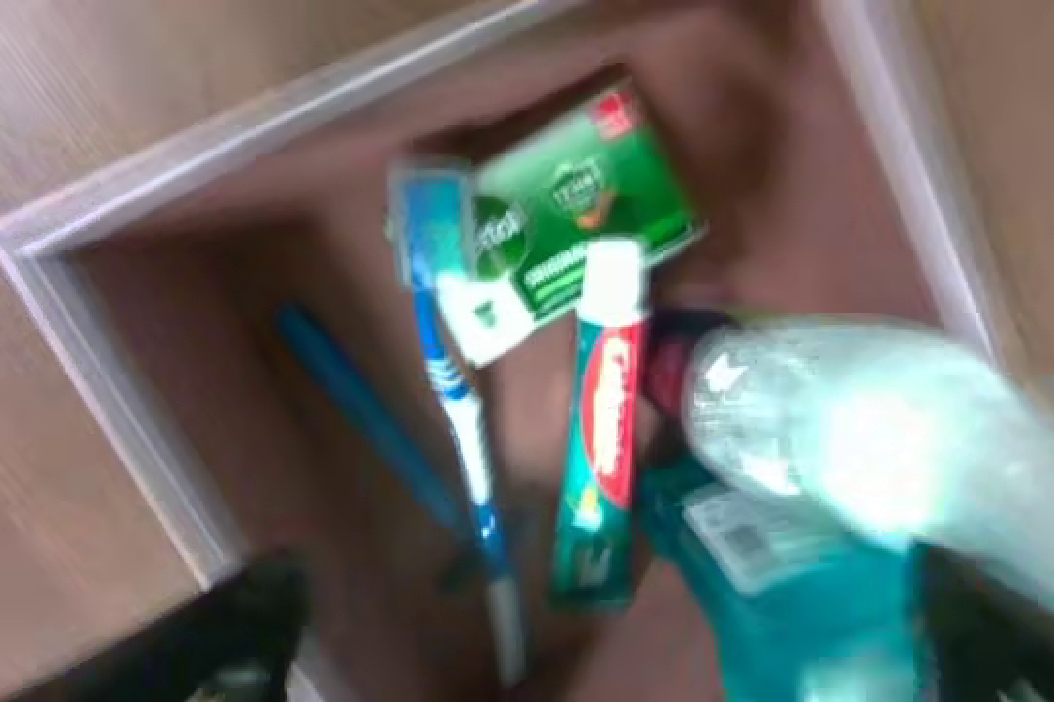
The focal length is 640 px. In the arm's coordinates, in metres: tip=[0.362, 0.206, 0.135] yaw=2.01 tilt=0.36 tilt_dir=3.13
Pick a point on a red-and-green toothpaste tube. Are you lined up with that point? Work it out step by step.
Red-and-green toothpaste tube: at (601, 431)
Going straight down, the gripper lands at: (533, 402)
Gap right in the image ≈ 0.020 m
Gap up in the image ≈ -0.004 m
Image right, in the arm's axes = (cos(yaw), sin(yaw)) = (cos(2.01), sin(2.01)) = (-0.425, 0.905)
Image up, in the arm's axes = (-sin(yaw), cos(yaw)) = (-0.905, -0.425)
Move = gap right × image right + gap up × image up = 0.020 × (-0.425, 0.905) + (-0.004) × (-0.905, -0.425) = (-0.005, 0.020) m
Target = tip + move = (0.362, 0.206) + (-0.005, 0.020) = (0.357, 0.226) m
Length of the move = √((-0.005)² + 0.020²) = 0.021 m
Lined up (within 0.02 m)? 0.021 ≥ 0.02, so no
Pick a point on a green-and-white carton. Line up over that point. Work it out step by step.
Green-and-white carton: at (560, 223)
Going straight down, the gripper lands at: (533, 402)
Gap right in the image ≈ 0.007 m
Gap up in the image ≈ 0.064 m
Image right, in the arm's axes = (cos(yaw), sin(yaw)) = (cos(2.01), sin(2.01)) = (-0.425, 0.905)
Image up, in the arm's axes = (-sin(yaw), cos(yaw)) = (-0.905, -0.425)
Move = gap right × image right + gap up × image up = 0.007 × (-0.425, 0.905) + 0.064 × (-0.905, -0.425) = (-0.061, -0.021) m
Target = tip + move = (0.362, 0.206) + (-0.061, -0.021) = (0.301, 0.185) m
Length of the move = √((-0.061)² + (-0.021)²) = 0.065 m
Lined up before the move (within 0.02 m)? 0.065 ≥ 0.02, so no
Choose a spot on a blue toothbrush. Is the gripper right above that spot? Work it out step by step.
Blue toothbrush: at (454, 392)
Going straight down, the gripper lands at: (533, 402)
Gap right in the image ≈ -0.028 m
Gap up in the image ≈ 0.010 m
Image right, in the arm's axes = (cos(yaw), sin(yaw)) = (cos(2.01), sin(2.01)) = (-0.425, 0.905)
Image up, in the arm's axes = (-sin(yaw), cos(yaw)) = (-0.905, -0.425)
Move = gap right × image right + gap up × image up = -0.028 × (-0.425, 0.905) + 0.010 × (-0.905, -0.425) = (0.003, -0.030) m
Target = tip + move = (0.362, 0.206) + (0.003, -0.030) = (0.365, 0.176) m
Length of the move = √(0.003² + (-0.030)²) = 0.030 m
Lined up (within 0.02 m)? 0.030 ≥ 0.02, so no
